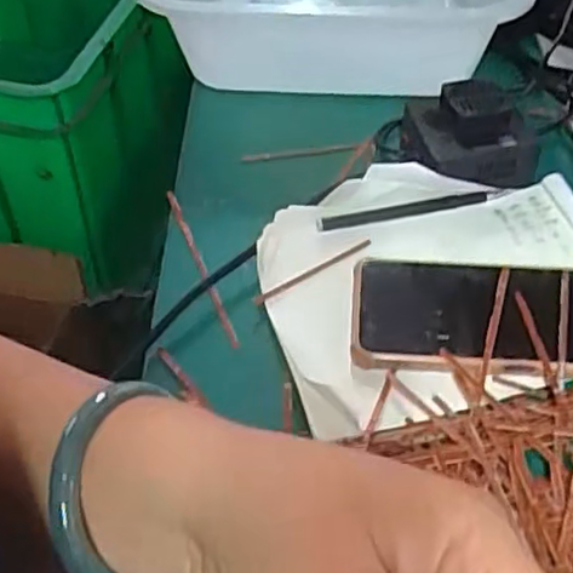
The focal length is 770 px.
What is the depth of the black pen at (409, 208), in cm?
50.7
